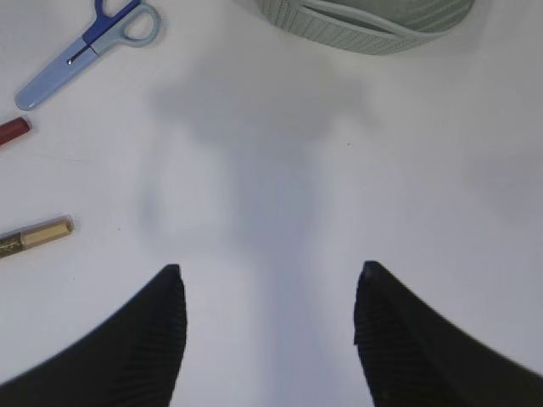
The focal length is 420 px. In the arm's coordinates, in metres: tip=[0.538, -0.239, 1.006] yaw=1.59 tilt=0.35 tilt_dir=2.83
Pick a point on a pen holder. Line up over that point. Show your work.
Pen holder: pixel (374, 27)
Where the gripper would land: (232, 193)
Offset right in the picture ≈ 0.086 m
Offset up in the picture ≈ 0.111 m
Picture right, in the arm's axes = (cos(yaw), sin(yaw)) = (cos(1.59), sin(1.59)) = (-0.019, 1.000)
Picture up, in the arm's axes = (-sin(yaw), cos(yaw)) = (-1.000, -0.019)
Move = offset right × picture right + offset up × picture up = 0.086 × (-0.019, 1.000) + 0.111 × (-1.000, -0.019) = (-0.113, 0.084) m
Goal = tip + move = (0.538, -0.239) + (-0.113, 0.084) = (0.425, -0.155) m
Length of the move = √((-0.113)² + 0.084²) = 0.141 m
Already lined up (within 0.02 m)? 0.141 ≥ 0.02, so no
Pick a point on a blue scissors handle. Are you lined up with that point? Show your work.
Blue scissors handle: pixel (104, 21)
Where the gripper would land: (232, 193)
Offset right in the picture ≈ -0.093 m
Offset up in the picture ≈ 0.131 m
Picture right, in the arm's axes = (cos(yaw), sin(yaw)) = (cos(1.59), sin(1.59)) = (-0.019, 1.000)
Picture up, in the arm's axes = (-sin(yaw), cos(yaw)) = (-1.000, -0.019)
Move = offset right × picture right + offset up × picture up = -0.093 × (-0.019, 1.000) + 0.131 × (-1.000, -0.019) = (-0.129, -0.095) m
Goal = tip + move = (0.538, -0.239) + (-0.129, -0.095) = (0.409, -0.334) m
Length of the move = √((-0.129)² + (-0.095)²) = 0.160 m
Lined up (within 0.02 m)? 0.160 ≥ 0.02, so no
